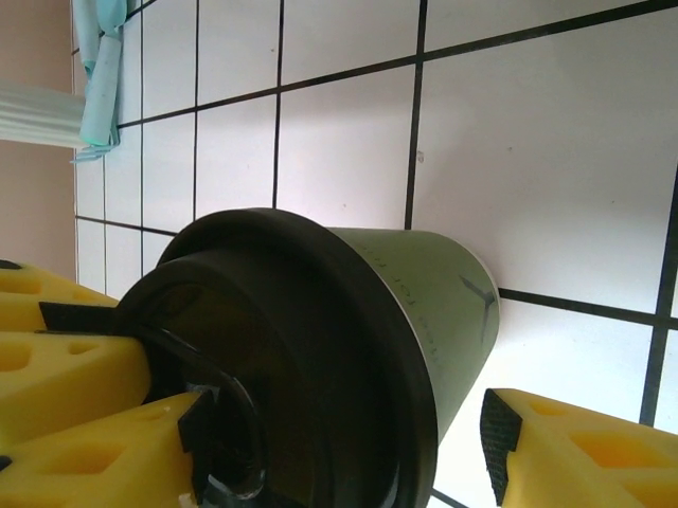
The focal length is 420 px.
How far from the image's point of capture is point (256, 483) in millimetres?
88

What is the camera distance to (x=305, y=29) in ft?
0.777

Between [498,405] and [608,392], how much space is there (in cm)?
9.0

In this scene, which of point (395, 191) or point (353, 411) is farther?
point (395, 191)

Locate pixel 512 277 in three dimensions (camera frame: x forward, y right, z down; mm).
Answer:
(166, 69, 8)

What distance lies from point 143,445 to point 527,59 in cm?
17.3

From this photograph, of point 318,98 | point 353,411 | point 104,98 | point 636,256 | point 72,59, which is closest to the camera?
point 353,411

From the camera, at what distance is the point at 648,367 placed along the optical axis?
13.7 cm

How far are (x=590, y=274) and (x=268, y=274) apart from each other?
0.401 ft

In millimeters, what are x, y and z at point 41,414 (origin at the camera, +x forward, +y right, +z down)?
(76, -55, 29)

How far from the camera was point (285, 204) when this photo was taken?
0.257m

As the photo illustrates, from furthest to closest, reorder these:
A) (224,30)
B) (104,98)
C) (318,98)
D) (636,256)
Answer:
(104,98)
(224,30)
(318,98)
(636,256)

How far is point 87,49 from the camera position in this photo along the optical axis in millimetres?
427

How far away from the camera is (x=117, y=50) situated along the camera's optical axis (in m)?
0.404

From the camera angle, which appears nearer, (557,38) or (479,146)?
(557,38)

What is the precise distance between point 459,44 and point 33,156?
59.4 centimetres

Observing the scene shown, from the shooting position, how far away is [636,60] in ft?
0.443

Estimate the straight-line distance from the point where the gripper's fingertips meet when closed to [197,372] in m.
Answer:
0.037

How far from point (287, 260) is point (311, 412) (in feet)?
0.101

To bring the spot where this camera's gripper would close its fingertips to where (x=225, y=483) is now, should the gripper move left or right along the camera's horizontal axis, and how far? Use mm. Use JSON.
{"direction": "left", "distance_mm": 28}

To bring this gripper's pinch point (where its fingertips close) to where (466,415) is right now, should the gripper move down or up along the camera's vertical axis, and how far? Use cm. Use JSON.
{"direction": "down", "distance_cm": 3.5}

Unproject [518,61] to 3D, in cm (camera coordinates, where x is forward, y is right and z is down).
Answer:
(16.0, 6.9, -7.6)

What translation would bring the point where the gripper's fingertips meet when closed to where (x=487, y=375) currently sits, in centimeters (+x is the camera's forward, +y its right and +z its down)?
(8.2, 6.1, 1.5)

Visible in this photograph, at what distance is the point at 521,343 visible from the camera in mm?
165

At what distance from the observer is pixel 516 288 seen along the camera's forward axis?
0.166 metres

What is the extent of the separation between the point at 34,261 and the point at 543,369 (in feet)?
2.112

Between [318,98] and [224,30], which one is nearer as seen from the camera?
[318,98]
